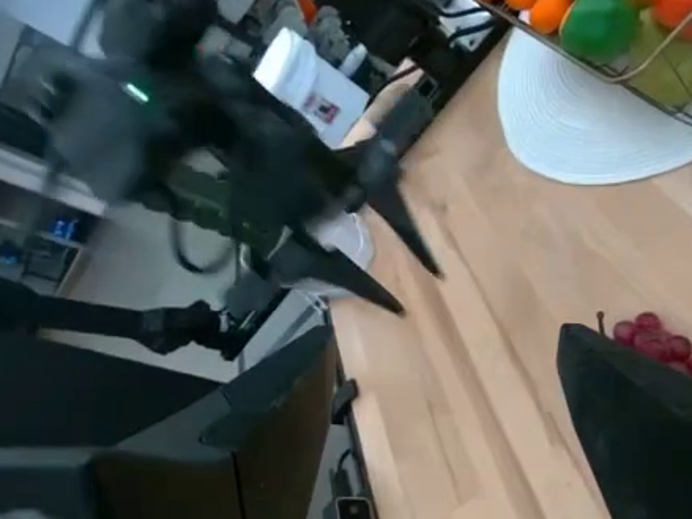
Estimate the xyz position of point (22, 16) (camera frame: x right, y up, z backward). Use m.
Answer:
(-3.030, 2.293, -5.072)

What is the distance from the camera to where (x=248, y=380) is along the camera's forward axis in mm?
79

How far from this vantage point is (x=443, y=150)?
0.667 meters

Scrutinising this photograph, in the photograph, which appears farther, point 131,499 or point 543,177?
point 543,177

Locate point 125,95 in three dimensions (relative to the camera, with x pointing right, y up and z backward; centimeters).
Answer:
(-11.1, 8.3, -26.8)

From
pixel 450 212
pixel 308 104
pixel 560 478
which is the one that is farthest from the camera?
pixel 308 104

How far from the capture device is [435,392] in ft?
1.736

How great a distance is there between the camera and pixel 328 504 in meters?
0.541

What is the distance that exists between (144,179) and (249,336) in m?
0.690

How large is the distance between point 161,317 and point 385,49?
0.548m

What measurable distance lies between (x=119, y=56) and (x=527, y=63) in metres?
0.449

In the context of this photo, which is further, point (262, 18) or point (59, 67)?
point (262, 18)

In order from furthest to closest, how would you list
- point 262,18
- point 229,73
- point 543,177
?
1. point 262,18
2. point 543,177
3. point 229,73

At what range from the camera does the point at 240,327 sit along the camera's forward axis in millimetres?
933

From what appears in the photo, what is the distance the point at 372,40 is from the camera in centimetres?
62.7

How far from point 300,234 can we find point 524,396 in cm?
25.9

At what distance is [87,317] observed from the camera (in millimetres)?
801

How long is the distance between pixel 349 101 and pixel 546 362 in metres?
2.210

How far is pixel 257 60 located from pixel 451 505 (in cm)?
250.1

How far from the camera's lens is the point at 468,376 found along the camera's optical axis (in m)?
0.501

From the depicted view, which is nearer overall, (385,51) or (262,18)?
(385,51)

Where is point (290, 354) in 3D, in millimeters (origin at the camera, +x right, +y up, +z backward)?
(-9, -16, -90)

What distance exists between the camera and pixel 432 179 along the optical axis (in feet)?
2.180
